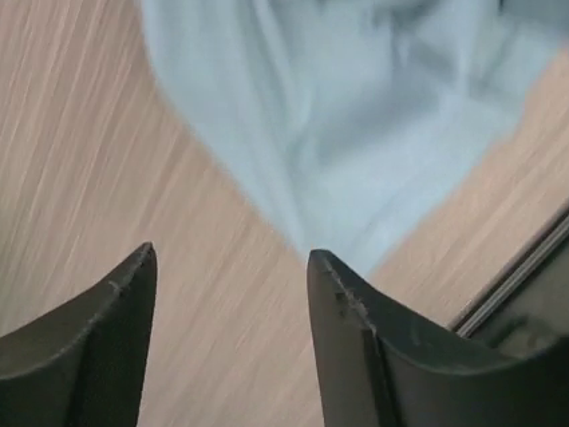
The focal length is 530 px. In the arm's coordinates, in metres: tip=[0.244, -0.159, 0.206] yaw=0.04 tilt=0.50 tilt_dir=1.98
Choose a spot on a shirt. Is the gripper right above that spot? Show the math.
Shirt: at (380, 42)
Where the gripper would land: (300, 97)
Gap right in the image ≈ 0.044 m
Gap up in the image ≈ 0.035 m
Image right, in the arm's axes = (cos(yaw), sin(yaw)) = (cos(0.04), sin(0.04)) = (0.999, 0.040)
Image up, in the arm's axes = (-sin(yaw), cos(yaw)) = (-0.040, 0.999)
Move = gap right * image right + gap up * image up = 0.044 * (0.999, 0.040) + 0.035 * (-0.040, 0.999) = (0.043, 0.037) m
Goal = tip + move = (0.244, -0.159) + (0.043, 0.037) = (0.287, -0.122) m
Distance to move = sqrt(0.043^2 + 0.037^2) = 0.057 m
Lined up (within 0.02 m)? 0.057 >= 0.02, so no
